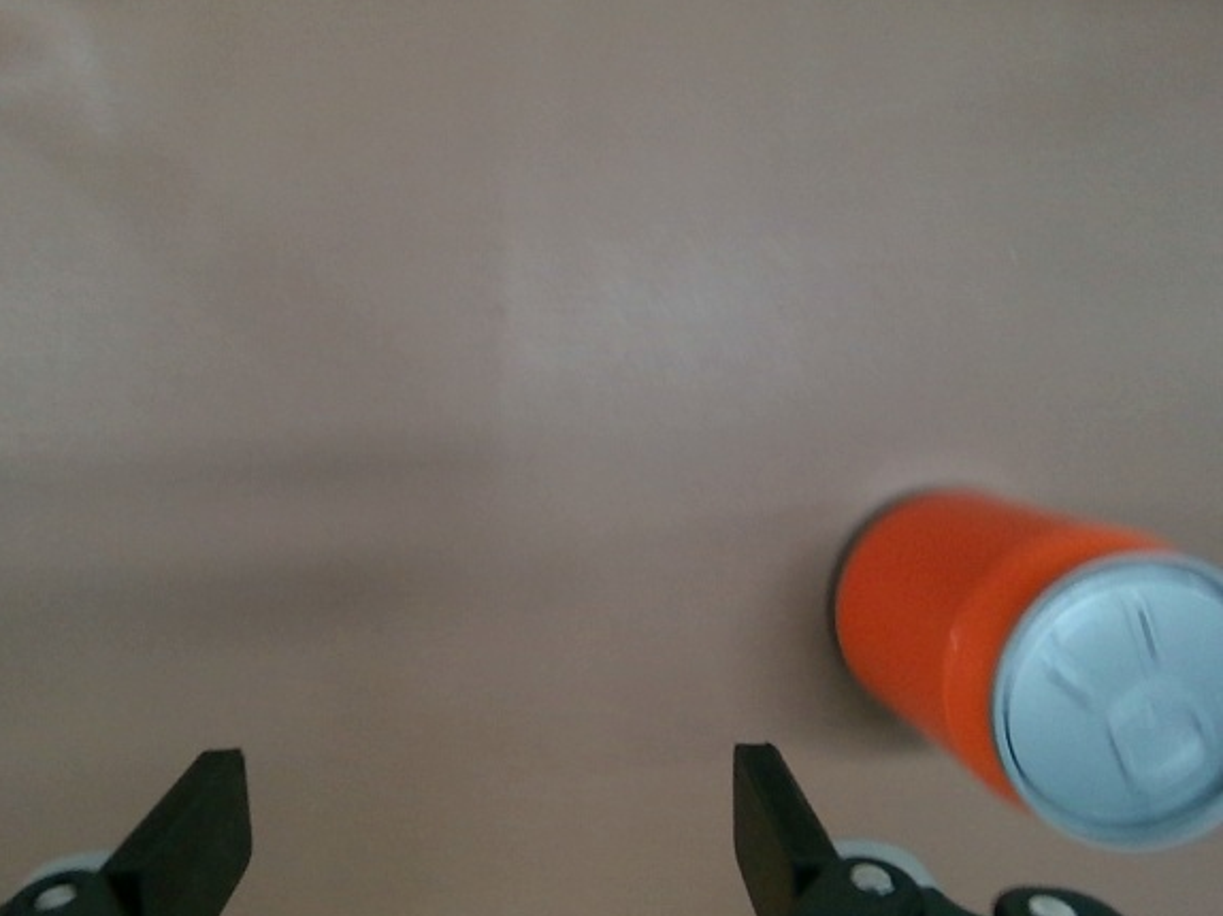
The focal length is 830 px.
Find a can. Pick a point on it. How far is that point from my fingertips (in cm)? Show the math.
Where the fingertips would meet: at (492, 757), depth ≈ 16.4 cm
Can: at (1049, 644), depth ≈ 45.0 cm
Forward = object depth - fingertip depth = 45.0 - 16.4 = 28.6 cm
Right of the fingertips ≈ 28.7 cm
Down from the fingertips ≈ 4.3 cm
Distance = √(forward² + right² + down²) = √(28.6² + 28.7² + 4.3²) = 40.7 cm
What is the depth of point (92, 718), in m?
0.634
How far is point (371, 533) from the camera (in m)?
0.630
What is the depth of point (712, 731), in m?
0.662
